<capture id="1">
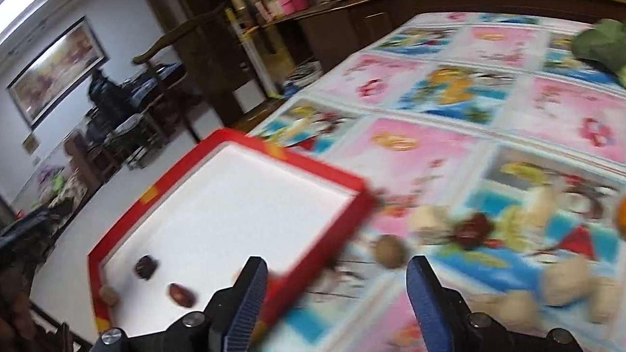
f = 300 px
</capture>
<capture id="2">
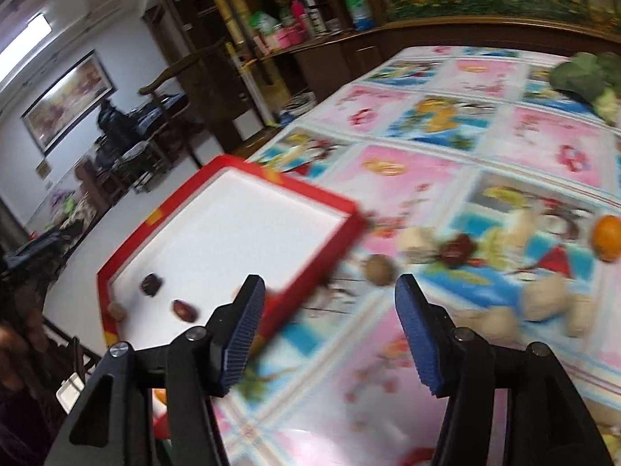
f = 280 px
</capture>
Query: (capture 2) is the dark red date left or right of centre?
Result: right
